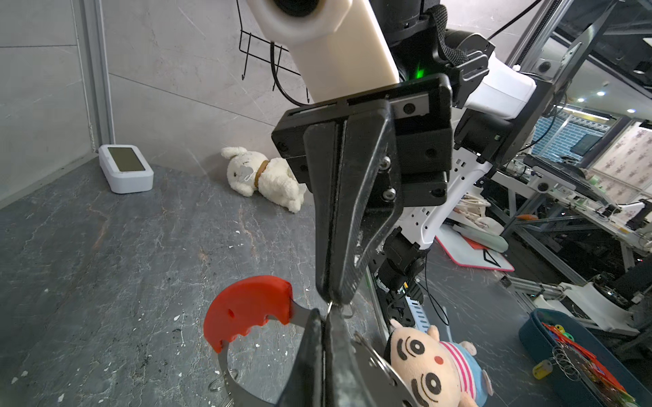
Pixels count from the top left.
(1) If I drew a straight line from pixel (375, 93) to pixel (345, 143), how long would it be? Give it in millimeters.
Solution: Best guess: 34 mm.
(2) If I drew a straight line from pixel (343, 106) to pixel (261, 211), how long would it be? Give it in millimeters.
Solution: Best guess: 553 mm.
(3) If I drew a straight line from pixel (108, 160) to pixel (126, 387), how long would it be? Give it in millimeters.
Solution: Best guess: 452 mm.
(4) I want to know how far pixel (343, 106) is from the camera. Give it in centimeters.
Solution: About 11.9 cm from the camera.
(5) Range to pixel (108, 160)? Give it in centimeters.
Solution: 51.7 cm from the camera.
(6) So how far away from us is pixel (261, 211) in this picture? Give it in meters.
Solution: Roughly 0.632 m.
